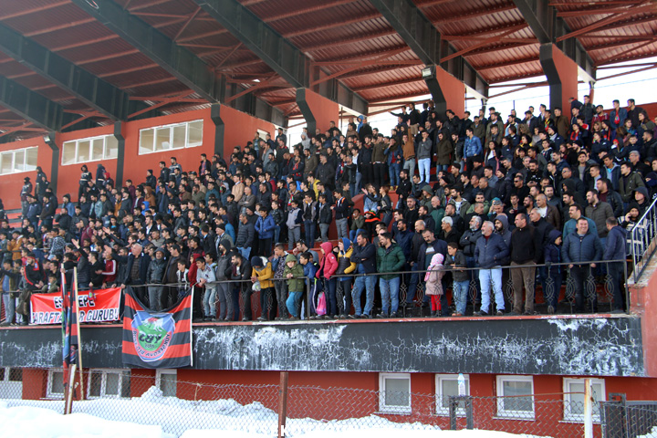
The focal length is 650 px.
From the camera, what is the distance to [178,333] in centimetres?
1444

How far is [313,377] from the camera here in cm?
1353

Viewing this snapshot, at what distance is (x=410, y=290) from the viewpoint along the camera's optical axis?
12.0 meters

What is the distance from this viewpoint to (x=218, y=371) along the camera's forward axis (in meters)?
14.9

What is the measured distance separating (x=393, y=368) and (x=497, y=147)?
6393 mm

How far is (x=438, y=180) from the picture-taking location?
15531mm

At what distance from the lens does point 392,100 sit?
27.4 metres

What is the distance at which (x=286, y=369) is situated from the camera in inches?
515

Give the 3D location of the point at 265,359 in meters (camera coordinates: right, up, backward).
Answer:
(-1.30, -2.90, -13.41)

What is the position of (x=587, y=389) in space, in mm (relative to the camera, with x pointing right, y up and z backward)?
(2388, -1571, -6023)

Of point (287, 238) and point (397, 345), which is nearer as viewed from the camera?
point (397, 345)

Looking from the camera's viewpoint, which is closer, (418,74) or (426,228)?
(426,228)

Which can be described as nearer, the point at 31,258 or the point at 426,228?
the point at 426,228

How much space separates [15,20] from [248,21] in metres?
8.04

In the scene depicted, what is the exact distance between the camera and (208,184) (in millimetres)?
19344

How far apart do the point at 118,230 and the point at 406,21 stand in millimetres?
10535

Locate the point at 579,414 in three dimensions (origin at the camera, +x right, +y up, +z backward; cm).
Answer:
(403, -314, -1045)

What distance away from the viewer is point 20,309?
17250mm

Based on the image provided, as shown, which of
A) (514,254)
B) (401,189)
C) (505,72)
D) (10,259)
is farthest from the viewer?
(505,72)

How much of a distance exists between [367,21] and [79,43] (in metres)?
10.1

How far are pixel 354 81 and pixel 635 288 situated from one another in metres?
17.7

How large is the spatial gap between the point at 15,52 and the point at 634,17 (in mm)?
20211

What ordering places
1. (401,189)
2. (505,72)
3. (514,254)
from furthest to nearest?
(505,72)
(401,189)
(514,254)
